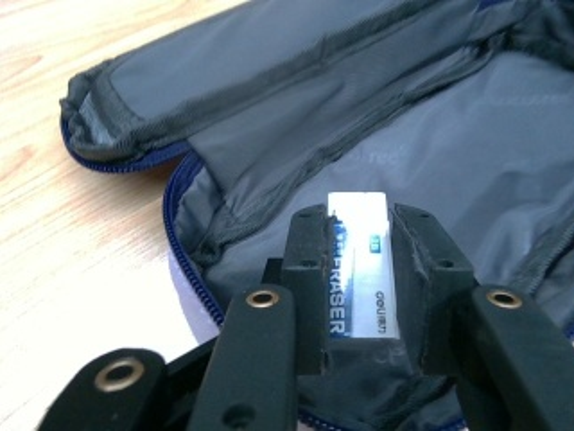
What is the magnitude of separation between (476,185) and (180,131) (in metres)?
0.12

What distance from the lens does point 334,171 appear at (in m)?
0.17

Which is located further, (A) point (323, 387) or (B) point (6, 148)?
(B) point (6, 148)

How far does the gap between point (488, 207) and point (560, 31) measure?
0.11 meters

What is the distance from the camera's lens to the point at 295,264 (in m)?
0.08

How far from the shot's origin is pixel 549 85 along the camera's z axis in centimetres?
18.0

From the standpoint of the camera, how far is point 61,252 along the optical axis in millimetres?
165

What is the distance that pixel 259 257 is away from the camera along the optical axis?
152 mm

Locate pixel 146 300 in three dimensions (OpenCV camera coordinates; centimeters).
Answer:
(-5.3, 3.2, 15.3)

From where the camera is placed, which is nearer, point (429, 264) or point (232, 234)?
point (429, 264)

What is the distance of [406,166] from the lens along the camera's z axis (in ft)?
0.55

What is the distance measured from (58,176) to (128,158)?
0.07 m

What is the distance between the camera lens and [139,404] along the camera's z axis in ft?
0.18

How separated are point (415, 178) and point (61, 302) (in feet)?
0.49

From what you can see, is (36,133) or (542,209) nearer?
(542,209)

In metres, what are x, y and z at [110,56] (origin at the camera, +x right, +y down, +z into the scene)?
(-0.098, -0.089, 0.225)

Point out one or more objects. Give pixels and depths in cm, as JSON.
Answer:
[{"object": "white eraser", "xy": [357, 261], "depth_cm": 10.6}]

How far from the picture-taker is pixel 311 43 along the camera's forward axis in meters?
0.15
